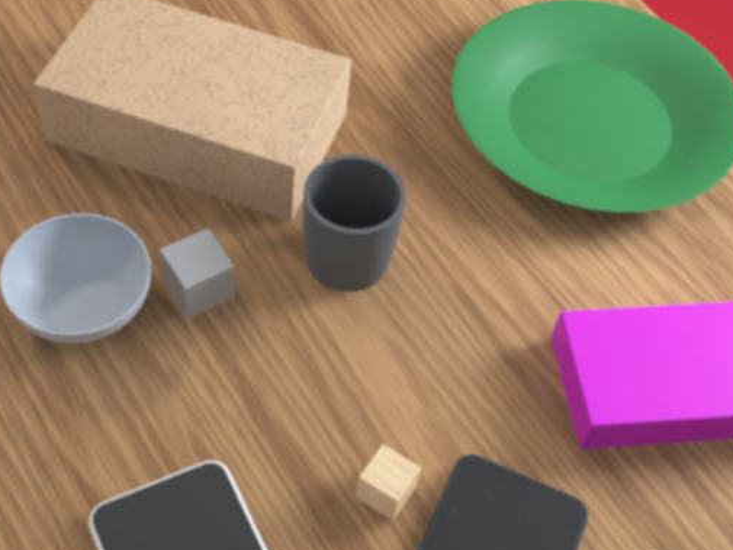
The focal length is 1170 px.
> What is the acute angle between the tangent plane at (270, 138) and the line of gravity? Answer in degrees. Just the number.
90
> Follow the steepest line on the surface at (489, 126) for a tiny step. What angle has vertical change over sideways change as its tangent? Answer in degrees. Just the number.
30
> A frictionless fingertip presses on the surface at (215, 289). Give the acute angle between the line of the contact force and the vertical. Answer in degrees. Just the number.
90
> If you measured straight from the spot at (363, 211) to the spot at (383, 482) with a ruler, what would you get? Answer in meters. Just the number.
0.182
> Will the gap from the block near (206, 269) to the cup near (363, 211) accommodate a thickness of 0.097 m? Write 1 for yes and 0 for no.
0
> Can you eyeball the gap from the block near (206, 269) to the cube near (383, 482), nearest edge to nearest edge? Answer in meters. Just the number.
0.133
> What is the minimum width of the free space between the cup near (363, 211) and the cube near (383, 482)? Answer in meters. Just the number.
0.110
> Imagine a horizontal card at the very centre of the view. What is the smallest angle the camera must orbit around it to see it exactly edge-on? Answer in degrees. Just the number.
54
